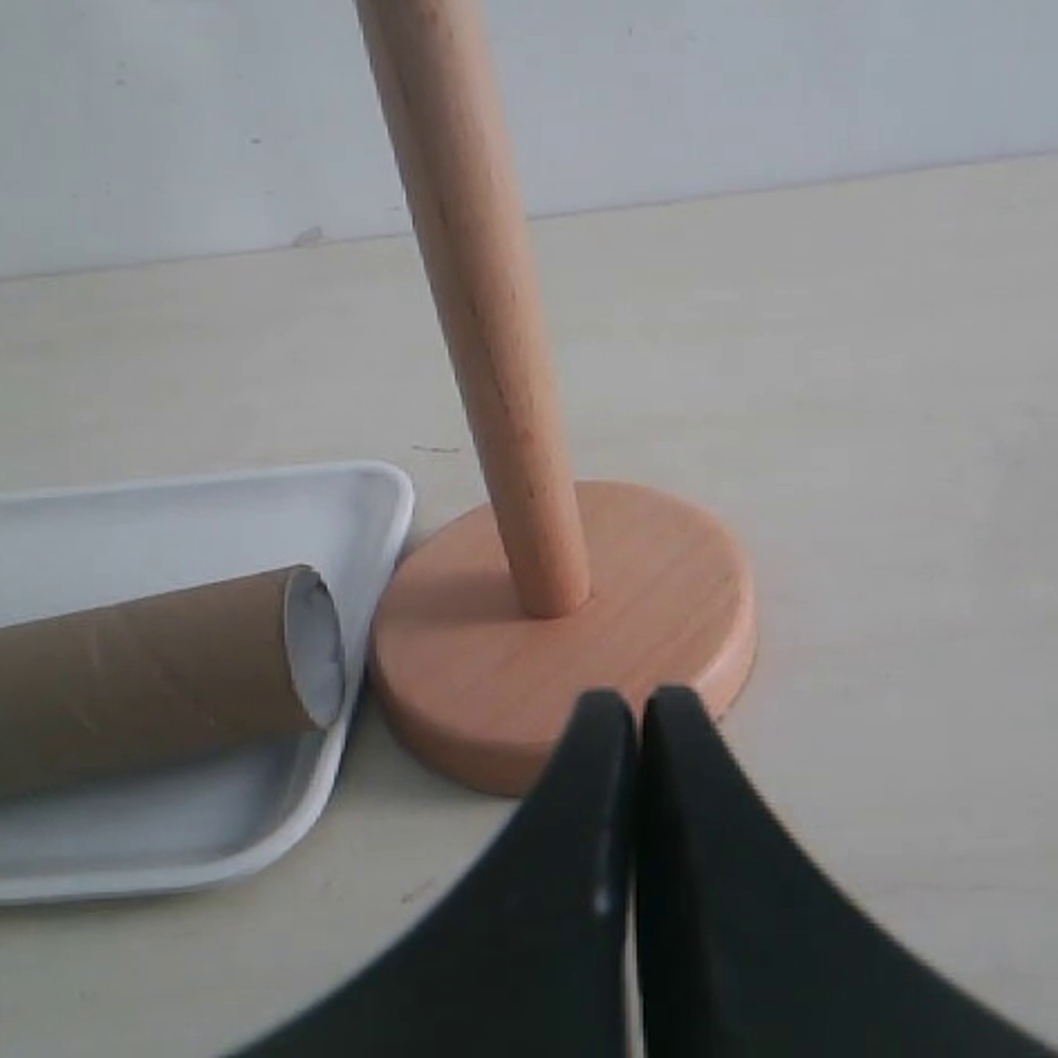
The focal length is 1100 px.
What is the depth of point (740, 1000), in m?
0.064
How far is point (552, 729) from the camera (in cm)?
31.8
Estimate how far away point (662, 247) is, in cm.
62.3
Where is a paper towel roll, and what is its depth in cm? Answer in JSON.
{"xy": [180, 675], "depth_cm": 31.5}
